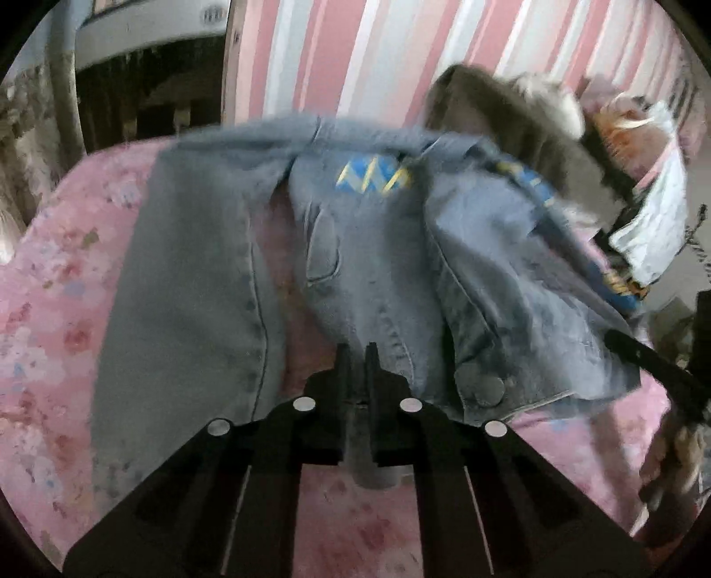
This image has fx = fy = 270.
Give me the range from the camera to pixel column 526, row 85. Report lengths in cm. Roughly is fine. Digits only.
54

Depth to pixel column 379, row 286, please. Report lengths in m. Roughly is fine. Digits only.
0.20

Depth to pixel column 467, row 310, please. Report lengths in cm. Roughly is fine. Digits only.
17

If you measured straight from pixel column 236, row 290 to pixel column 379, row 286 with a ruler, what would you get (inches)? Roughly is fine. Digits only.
4

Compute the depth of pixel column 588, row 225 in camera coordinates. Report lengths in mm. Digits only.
732

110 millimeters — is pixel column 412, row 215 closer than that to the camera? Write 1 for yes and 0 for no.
0

